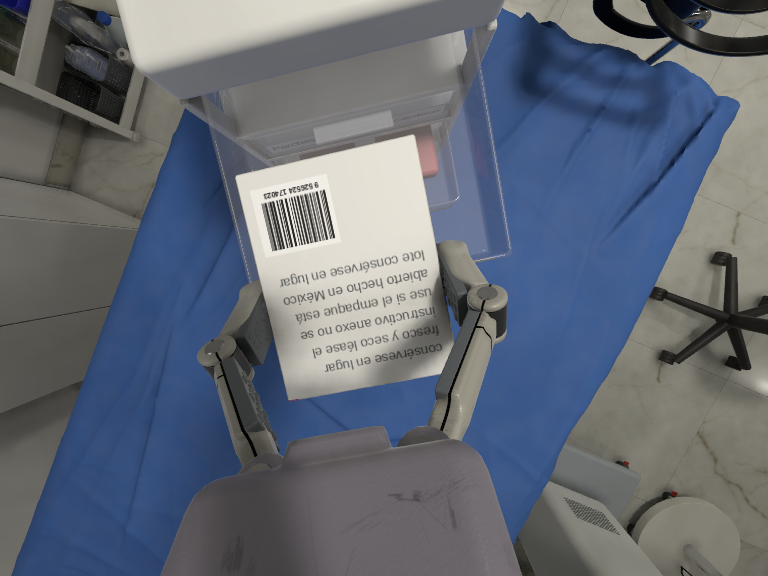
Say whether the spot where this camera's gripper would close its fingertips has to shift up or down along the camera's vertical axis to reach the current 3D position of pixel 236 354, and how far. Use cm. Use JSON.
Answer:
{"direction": "down", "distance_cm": 2.2}

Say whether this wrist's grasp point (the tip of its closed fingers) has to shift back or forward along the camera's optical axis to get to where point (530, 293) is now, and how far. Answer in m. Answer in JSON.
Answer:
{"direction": "forward", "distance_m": 0.319}

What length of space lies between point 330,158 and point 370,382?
0.086 meters

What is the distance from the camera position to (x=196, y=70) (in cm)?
14.9

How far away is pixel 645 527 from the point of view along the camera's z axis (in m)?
1.259

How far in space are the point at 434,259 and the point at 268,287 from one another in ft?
0.211

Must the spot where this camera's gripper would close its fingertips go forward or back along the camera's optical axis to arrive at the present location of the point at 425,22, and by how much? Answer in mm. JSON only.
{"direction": "forward", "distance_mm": 20}

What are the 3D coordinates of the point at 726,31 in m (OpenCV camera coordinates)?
(1.233, -0.923, 1.135)

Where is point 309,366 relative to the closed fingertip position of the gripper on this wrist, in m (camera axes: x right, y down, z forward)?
(-0.017, 0.031, -0.005)

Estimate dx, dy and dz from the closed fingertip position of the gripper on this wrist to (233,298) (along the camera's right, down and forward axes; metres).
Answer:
(-0.209, 0.016, 0.334)

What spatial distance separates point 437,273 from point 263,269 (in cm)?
6.6

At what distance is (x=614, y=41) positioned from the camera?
115.2 cm

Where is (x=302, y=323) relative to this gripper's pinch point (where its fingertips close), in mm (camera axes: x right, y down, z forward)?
(-20, 14, -7)

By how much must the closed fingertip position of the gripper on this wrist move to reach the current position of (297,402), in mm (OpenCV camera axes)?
(-119, 174, 350)

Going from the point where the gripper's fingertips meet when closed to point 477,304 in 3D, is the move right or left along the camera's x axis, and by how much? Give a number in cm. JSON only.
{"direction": "right", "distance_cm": 4.0}

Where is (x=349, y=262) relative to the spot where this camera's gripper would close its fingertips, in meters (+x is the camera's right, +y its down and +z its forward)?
(-0.001, -0.009, -0.010)

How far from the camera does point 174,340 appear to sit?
47.1 cm

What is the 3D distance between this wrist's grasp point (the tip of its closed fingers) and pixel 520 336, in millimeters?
394

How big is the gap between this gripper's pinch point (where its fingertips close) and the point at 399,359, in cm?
3.4

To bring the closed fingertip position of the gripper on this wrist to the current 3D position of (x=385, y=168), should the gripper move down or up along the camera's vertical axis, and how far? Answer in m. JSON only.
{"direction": "up", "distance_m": 0.043}
